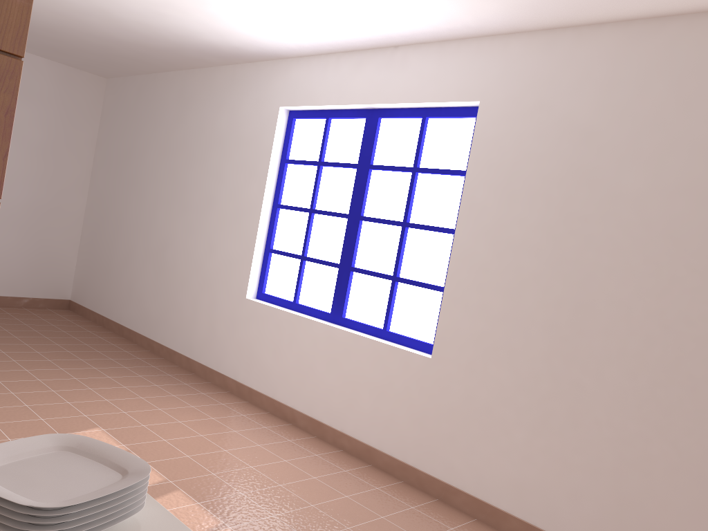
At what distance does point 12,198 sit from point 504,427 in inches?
209

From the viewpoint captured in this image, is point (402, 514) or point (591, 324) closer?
point (591, 324)

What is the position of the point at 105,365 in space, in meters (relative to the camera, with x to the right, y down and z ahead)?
(-1.89, 0.76, 4.66)

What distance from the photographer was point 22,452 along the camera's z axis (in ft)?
3.05

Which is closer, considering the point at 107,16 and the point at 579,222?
the point at 579,222

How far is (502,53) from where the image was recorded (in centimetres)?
327

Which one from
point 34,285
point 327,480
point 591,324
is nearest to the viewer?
point 591,324

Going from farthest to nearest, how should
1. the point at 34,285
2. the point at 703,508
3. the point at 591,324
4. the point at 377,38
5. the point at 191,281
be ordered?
the point at 34,285, the point at 191,281, the point at 377,38, the point at 591,324, the point at 703,508

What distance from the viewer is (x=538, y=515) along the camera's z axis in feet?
9.50

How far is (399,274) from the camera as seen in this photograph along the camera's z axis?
12.3 feet

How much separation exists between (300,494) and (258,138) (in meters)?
2.69

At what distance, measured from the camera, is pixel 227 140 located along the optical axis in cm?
491

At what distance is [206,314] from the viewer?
488 cm

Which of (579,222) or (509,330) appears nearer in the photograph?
(579,222)

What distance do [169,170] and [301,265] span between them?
1920 millimetres

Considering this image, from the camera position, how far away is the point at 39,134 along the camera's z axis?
6.13 meters

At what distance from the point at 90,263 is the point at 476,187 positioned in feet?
15.0

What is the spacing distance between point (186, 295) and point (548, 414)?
10.6 ft

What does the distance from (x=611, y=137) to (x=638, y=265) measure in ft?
1.99

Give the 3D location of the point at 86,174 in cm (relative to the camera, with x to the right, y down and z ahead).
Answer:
(-285, -97, 653)

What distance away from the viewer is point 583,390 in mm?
2808

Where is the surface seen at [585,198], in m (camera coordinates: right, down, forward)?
(1.09, -0.32, 2.89)

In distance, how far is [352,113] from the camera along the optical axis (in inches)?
162
